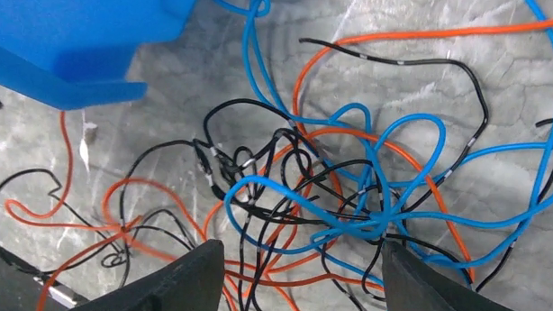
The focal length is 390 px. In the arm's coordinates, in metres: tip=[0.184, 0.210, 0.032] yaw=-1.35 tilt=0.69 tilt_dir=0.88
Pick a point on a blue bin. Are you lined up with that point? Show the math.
Blue bin: at (47, 38)
Where the gripper would land if lowered straight down: (314, 236)
Offset right in the image ~ -0.056 m
Offset up in the image ~ 0.074 m
Image right, in the arm's axes = (cos(yaw), sin(yaw)) = (cos(-1.35), sin(-1.35)) = (0.219, -0.976)
Image up, in the arm's axes = (-sin(yaw), cos(yaw)) = (0.976, 0.219)
Move = offset right * image right + offset up * image up = -0.056 * (0.219, -0.976) + 0.074 * (0.976, 0.219) = (0.060, 0.071) m
New position = tip + move = (0.184, 0.210) + (0.060, 0.071) = (0.244, 0.281) m
Length of the move = sqrt(0.060**2 + 0.071**2) = 0.093 m
Lined up (within 0.02 m)? 0.093 >= 0.02, so no
